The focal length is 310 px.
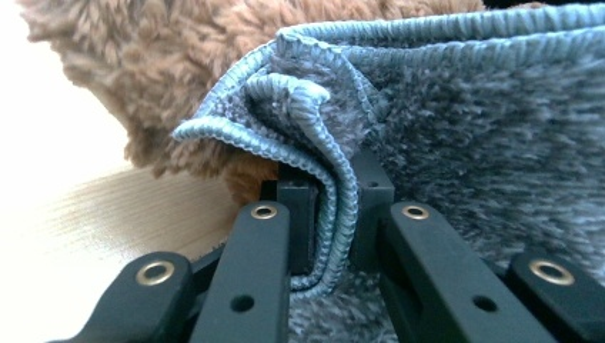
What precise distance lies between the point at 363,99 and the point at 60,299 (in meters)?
0.137

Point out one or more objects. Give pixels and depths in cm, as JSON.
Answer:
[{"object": "garment", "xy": [343, 205], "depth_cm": 8.7}]

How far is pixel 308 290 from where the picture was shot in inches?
3.71

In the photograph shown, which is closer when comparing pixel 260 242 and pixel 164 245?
pixel 260 242

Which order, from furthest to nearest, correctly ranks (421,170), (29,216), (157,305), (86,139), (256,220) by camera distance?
1. (86,139)
2. (29,216)
3. (421,170)
4. (256,220)
5. (157,305)

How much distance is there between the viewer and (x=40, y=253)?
12.7cm

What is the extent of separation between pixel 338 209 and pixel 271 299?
41 mm

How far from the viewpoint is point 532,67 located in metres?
0.074

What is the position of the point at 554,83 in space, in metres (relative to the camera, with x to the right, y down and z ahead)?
(0.060, -0.021, 0.074)

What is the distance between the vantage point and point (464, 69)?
0.082 metres

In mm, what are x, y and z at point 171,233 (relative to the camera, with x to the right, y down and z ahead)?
(-62, 29, 147)

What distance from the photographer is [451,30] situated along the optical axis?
84mm

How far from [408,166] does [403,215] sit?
0.034 m

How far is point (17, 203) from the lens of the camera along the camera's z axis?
5.31 inches

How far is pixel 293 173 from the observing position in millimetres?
92

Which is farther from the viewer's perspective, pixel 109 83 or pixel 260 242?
pixel 109 83

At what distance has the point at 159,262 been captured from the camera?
2.49 inches

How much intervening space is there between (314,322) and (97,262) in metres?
0.098
